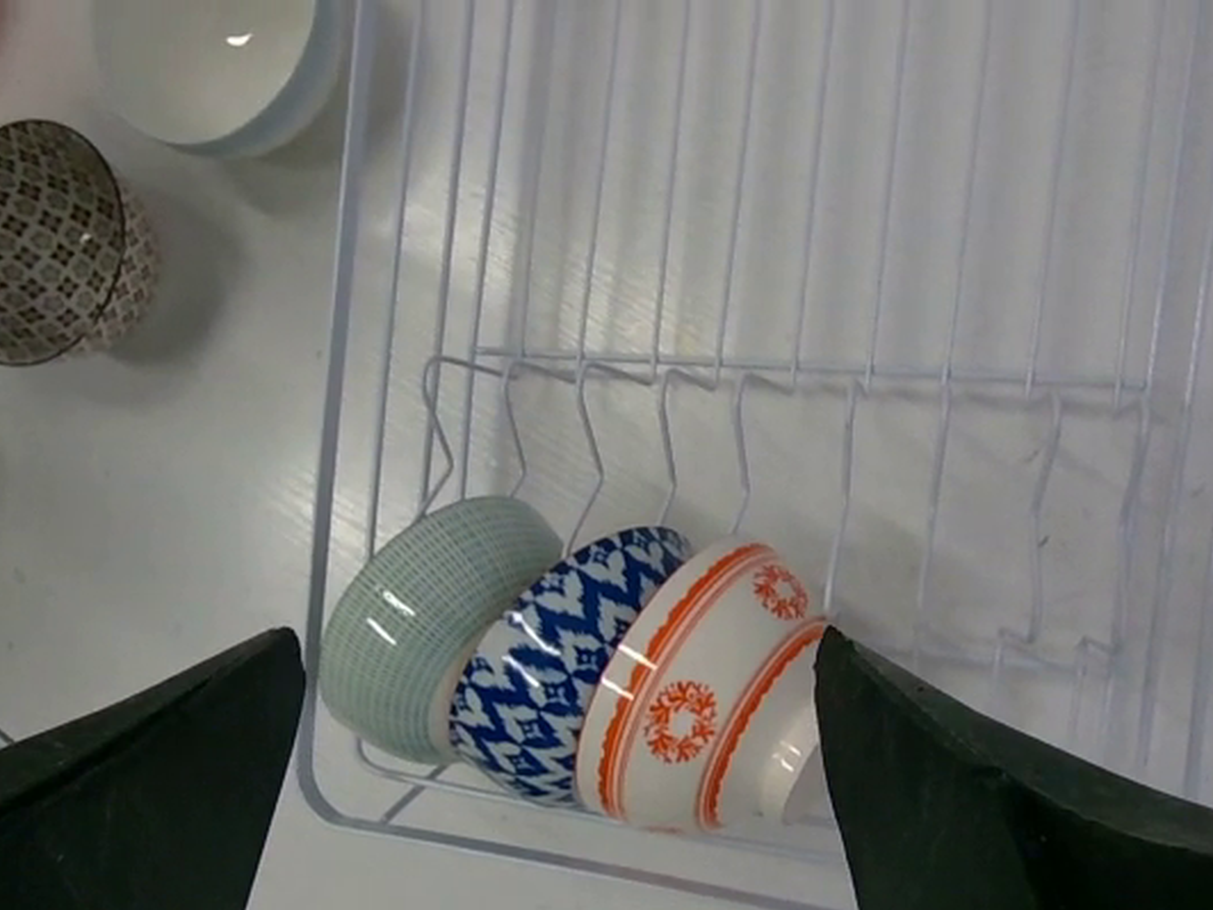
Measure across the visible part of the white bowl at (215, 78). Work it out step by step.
Actual size ≈ 11.0 cm
Edge pixels: (101, 78), (336, 78)
Size in pixels = 336 - 101 = 235 px
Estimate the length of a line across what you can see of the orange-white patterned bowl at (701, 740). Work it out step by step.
Actual size ≈ 9.2 cm
Edge pixels: (693, 829), (709, 547)
Size in pixels = √((709 - 693)² + (829 - 547)²) = 282 px
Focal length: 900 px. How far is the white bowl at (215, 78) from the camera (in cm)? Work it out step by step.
Depth = focal length · actual size / size in pixels = 900 · 11.0 / 235 = 42.1 cm
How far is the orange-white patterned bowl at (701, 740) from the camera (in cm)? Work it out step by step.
Depth = focal length · actual size / size in pixels = 900 · 9.2 / 282 = 29.4 cm
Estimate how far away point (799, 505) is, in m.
0.390
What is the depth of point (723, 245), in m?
0.396
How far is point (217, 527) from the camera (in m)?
0.468
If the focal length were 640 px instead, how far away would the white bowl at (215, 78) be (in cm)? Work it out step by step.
Depth = focal length · actual size / size in pixels = 640 · 11.0 / 235 = 30.0 cm
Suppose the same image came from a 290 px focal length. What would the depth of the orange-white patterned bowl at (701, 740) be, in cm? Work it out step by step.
Depth = focal length · actual size / size in pixels = 290 · 9.2 / 282 = 9.5 cm
